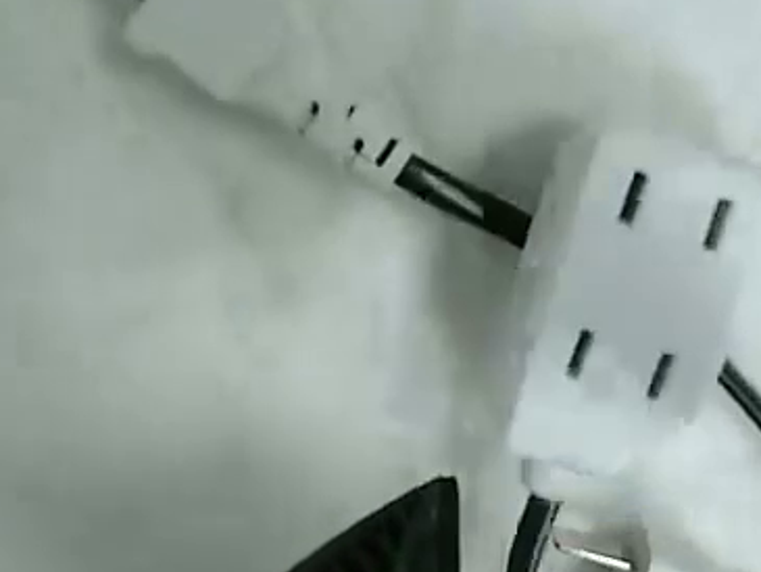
- Teleop here, how wide is the plug at (645, 222) so I can set the jaws? I need it in centimetres.
- 3.1 centimeters
- I want to know how far the plug at (645, 222) is from the camera. I need it in centimetres.
- 12.4 centimeters
